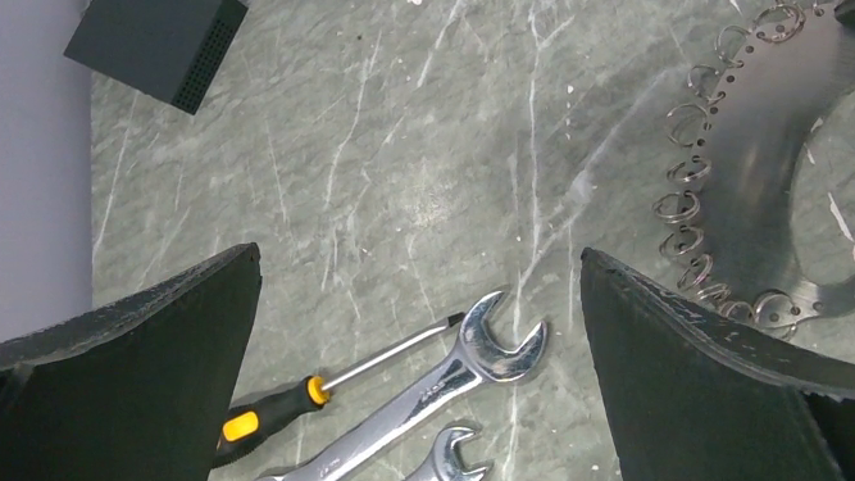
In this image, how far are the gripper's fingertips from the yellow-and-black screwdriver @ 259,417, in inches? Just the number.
9.5

